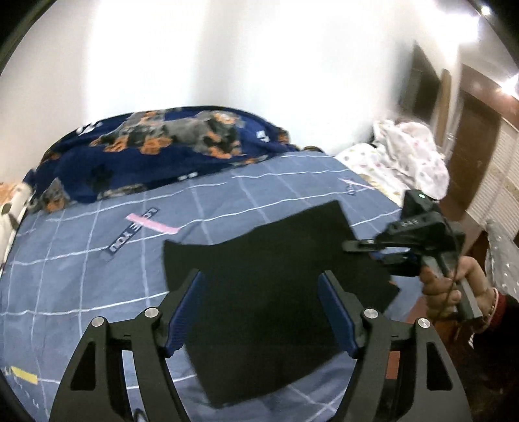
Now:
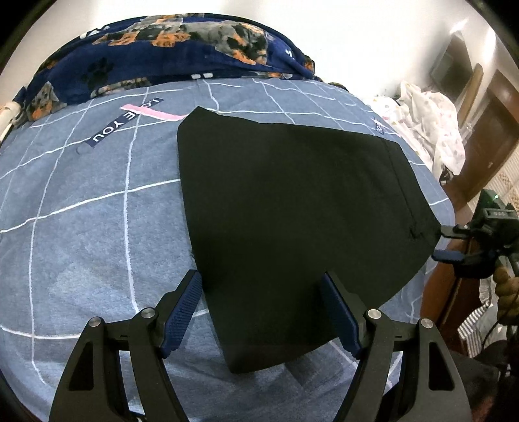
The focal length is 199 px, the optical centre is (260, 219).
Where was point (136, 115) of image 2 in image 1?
[140, 227]
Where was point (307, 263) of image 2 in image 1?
[266, 340]
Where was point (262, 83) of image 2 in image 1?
[239, 176]
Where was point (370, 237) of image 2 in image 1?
[316, 315]
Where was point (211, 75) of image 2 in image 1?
[196, 173]
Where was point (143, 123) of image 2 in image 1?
[147, 236]
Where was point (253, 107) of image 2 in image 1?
[231, 208]
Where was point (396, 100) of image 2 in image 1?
[372, 142]
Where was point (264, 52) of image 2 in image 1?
[237, 142]
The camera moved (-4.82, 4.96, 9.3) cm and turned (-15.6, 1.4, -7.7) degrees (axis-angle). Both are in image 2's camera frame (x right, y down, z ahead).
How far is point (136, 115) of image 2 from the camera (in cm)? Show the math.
In image 1: (140, 227)
Lens distortion: too large to triangulate
Estimated depth ≈ 22.8 cm
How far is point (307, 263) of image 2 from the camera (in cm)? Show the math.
In image 1: (266, 340)
Lens distortion: too large to triangulate
Estimated depth ≈ 14.1 cm
